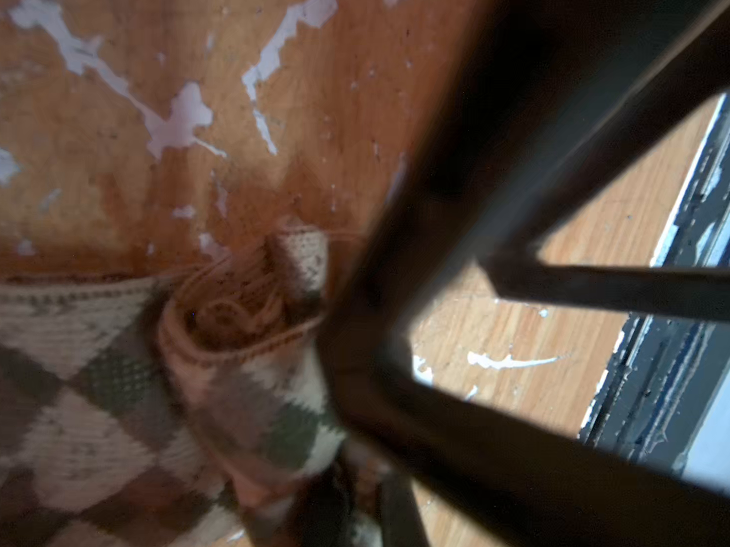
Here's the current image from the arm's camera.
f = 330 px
Work out how far the surface at x=219, y=257 is from the camera's viewpoint. Use a full sentence.
The z-distance from the camera to the surface at x=219, y=257 is 87 millimetres.
For this image, determine the depth of the surface at x=228, y=70. Use a full sentence.
The surface at x=228, y=70 sits 76 millimetres from the camera.
What's the depth to the surface at x=309, y=151? Use a full sentence.
The surface at x=309, y=151 appears at a camera distance of 88 millimetres.
Say the depth of the surface at x=350, y=84. Use a full sentence.
The distance from the camera to the surface at x=350, y=84 is 87 millimetres.
What's the length of the vector from the surface at x=228, y=70 to the surface at x=219, y=257? Use a full sentence.
The vector from the surface at x=228, y=70 to the surface at x=219, y=257 has a length of 42 millimetres.
